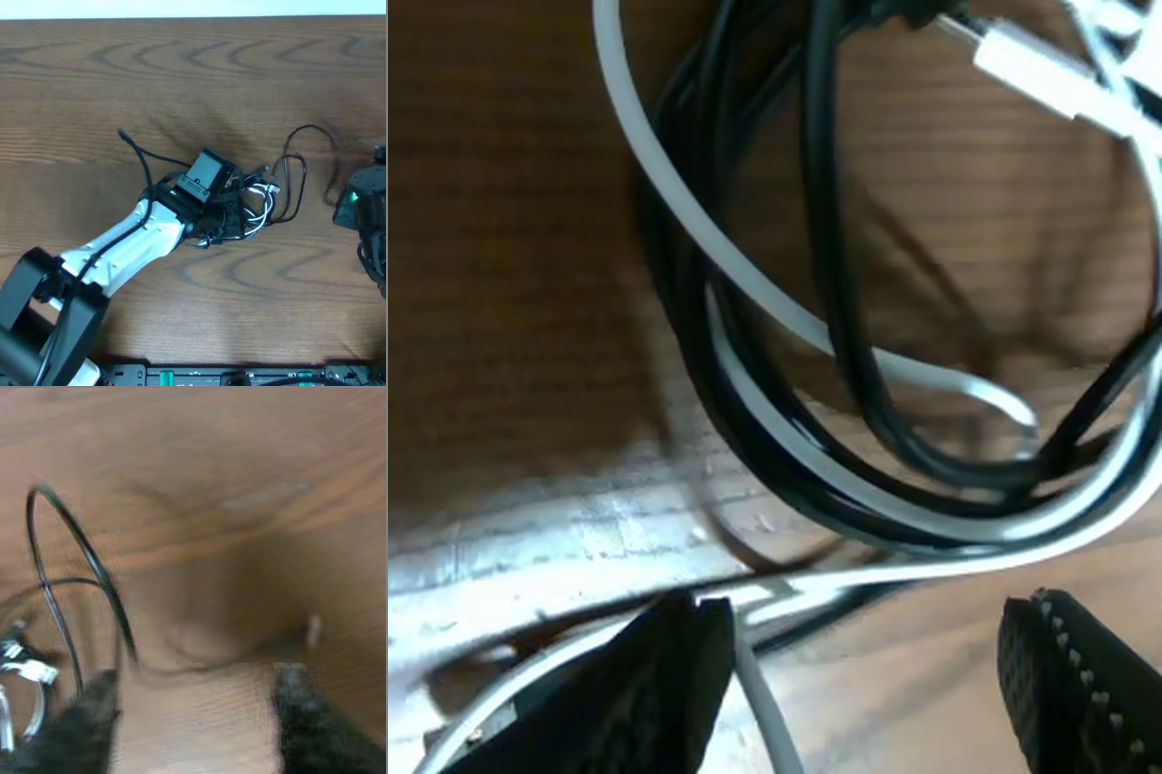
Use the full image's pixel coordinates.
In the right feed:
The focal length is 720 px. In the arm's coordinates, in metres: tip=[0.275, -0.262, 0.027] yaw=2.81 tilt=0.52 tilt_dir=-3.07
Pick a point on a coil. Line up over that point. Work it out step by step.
Coil: pixel (953, 313)
Where the gripper would land: (765, 519)
Offset right in the picture ≈ 0.038 m
Offset up in the picture ≈ 0.035 m
Picture right, in the arm's axes = (cos(yaw), sin(yaw)) = (cos(2.81), sin(2.81)) = (-0.946, 0.326)
Picture up, in the arm's axes = (-sin(yaw), cos(yaw)) = (-0.326, -0.946)
Move = offset right * picture right + offset up * picture up = 0.038 * (-0.946, 0.326) + 0.035 * (-0.326, -0.946) = (-0.047, -0.021) m
Goal = tip + move = (0.275, -0.262) + (-0.047, -0.021) = (0.228, -0.283) m
Length of the move = sqrt((-0.047)^2 + (-0.021)^2) = 0.051 m
Already lined up (within 0.02 m)? 0.051 >= 0.02, so no
